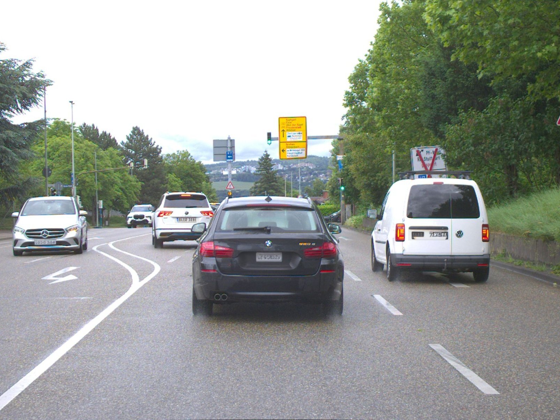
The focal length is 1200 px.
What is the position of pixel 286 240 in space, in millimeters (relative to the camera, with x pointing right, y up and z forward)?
(77, -345, 13396)

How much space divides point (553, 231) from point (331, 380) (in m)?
14.4

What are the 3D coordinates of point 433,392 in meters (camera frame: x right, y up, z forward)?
(1.18, -1.40, 9.24)

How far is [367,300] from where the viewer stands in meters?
17.1

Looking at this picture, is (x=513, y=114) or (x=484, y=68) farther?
(x=484, y=68)

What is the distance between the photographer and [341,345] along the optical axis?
39.8 ft

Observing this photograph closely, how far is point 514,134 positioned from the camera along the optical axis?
103 ft

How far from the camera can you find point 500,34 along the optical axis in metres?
28.0

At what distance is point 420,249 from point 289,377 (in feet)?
33.2

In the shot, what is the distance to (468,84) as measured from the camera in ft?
114

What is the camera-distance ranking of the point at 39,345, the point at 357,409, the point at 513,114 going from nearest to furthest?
the point at 357,409 < the point at 39,345 < the point at 513,114

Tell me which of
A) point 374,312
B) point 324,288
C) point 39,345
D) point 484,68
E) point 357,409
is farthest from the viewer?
point 484,68

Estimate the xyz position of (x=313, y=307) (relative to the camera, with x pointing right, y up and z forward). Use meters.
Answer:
(0.40, -1.15, 14.16)

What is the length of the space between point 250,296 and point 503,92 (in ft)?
75.6

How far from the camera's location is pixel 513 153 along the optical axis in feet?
102

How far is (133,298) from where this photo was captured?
1731 cm

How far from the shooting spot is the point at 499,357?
1128cm

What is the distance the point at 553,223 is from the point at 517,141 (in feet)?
25.1

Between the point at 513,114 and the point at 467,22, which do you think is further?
the point at 513,114

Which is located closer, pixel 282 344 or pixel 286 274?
pixel 282 344

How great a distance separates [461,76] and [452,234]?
15547mm

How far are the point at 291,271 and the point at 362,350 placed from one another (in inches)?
77.5

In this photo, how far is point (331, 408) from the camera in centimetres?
858
